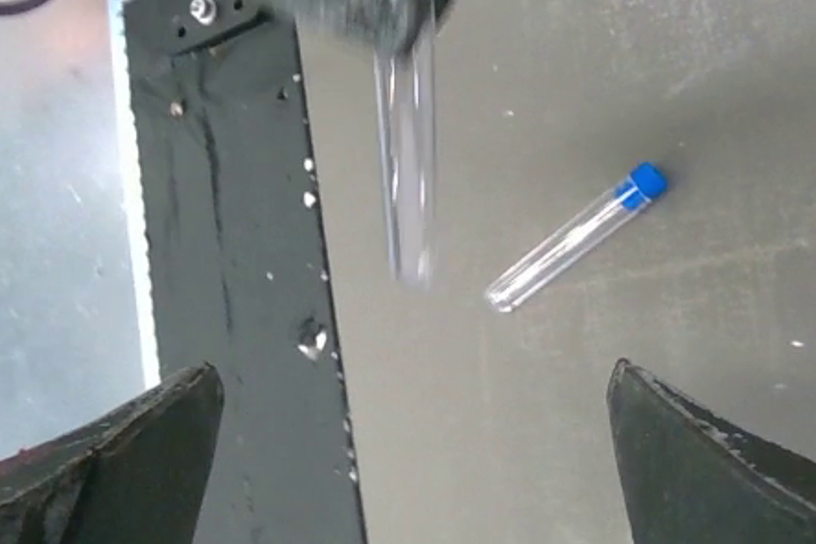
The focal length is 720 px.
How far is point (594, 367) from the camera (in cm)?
28.3
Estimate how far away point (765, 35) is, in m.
0.26
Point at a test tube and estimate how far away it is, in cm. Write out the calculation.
Pixel: (643, 187)
Opposite edges: (492, 304), (660, 172)
Span in the image = sqrt((660 - 492)**2 + (304 - 172)**2) = 214 px
Real span ~ 8.6 cm
Distance = focal length * real span / span in the image = 720 * 8.6 / 214 = 28.9 cm
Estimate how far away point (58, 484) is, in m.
0.09
